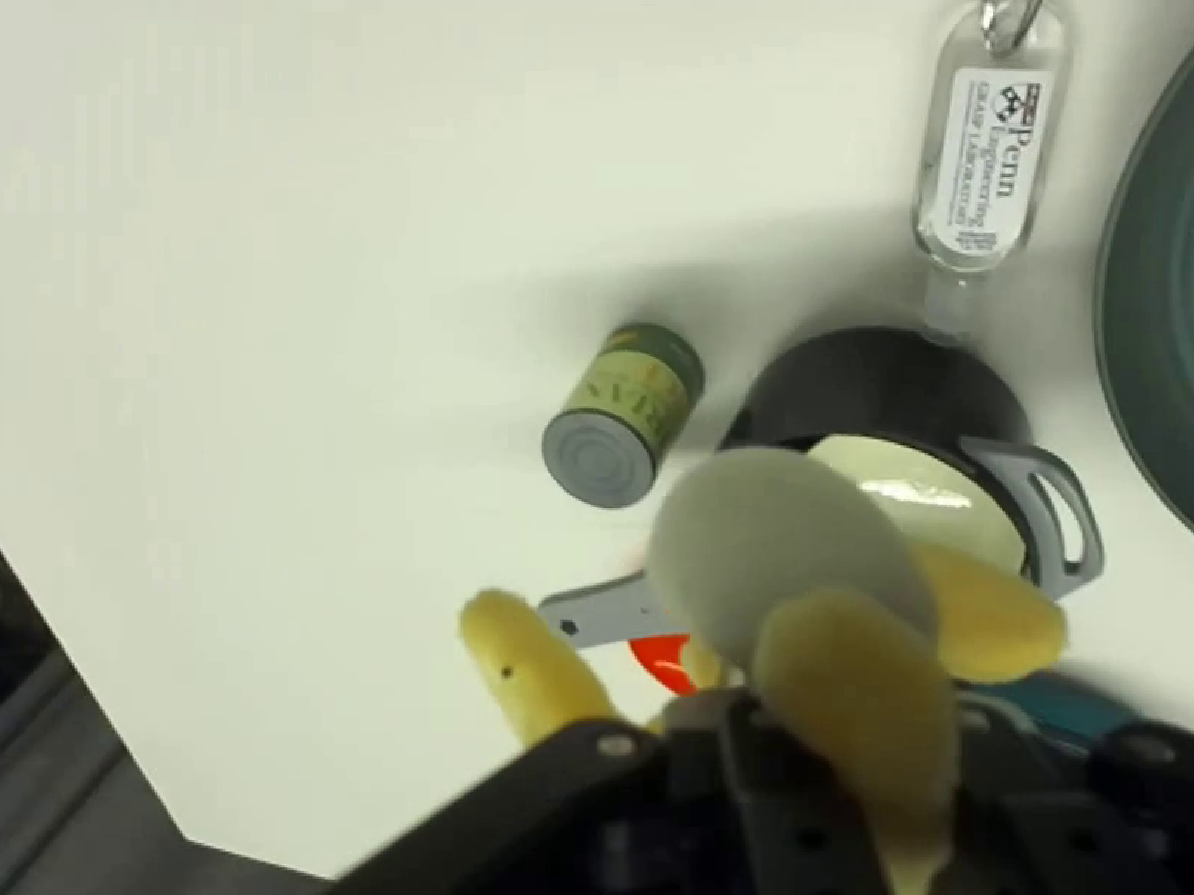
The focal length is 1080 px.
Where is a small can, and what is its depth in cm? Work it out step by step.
Location: (625, 414)
Opposite edges: (577, 497), (667, 329)
Apparent size = √((667 - 577)² + (497 - 329)²) = 191 px
Actual size ≈ 7.2 cm
Depth = focal length × actual size / apparent size = 1080 × 7.2 / 191 = 40.7 cm
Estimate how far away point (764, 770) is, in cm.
11.5
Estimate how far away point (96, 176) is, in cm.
46.1
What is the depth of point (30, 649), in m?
2.624
